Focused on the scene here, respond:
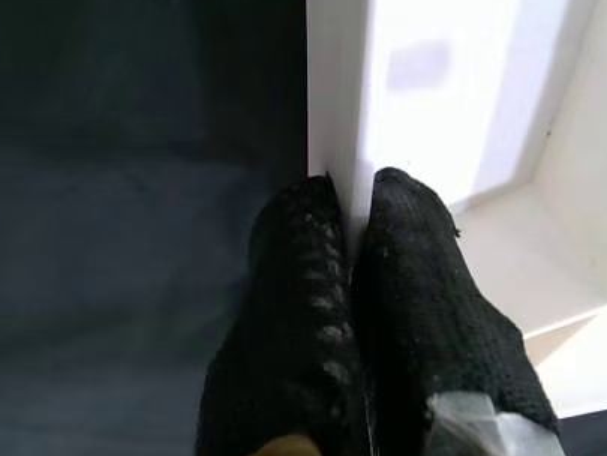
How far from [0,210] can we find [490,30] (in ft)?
0.38

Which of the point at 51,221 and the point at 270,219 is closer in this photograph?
the point at 270,219

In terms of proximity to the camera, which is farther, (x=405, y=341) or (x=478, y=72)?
(x=478, y=72)

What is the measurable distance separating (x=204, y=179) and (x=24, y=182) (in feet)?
0.13

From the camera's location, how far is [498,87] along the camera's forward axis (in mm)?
146

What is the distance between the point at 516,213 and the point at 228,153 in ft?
0.28

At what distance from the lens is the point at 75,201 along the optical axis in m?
0.14

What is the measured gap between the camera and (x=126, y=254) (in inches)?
6.00

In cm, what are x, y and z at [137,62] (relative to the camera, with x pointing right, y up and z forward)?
(-3.2, 3.2, 11.3)

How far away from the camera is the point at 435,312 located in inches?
2.57

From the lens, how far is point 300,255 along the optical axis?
0.223 ft

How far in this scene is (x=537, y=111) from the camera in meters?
0.16

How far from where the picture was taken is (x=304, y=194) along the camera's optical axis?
3.14 inches

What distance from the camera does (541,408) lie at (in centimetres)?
6.7

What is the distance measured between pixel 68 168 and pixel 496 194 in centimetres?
11.1

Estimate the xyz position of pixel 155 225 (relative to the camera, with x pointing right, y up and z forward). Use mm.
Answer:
(-36, 1, 147)

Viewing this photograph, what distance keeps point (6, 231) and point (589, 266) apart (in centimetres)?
14.7

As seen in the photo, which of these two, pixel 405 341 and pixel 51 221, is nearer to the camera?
pixel 405 341

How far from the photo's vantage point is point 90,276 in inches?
6.13

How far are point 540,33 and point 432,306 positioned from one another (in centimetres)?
9.9

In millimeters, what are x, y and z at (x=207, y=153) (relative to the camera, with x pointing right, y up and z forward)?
(-21, 17, 134)
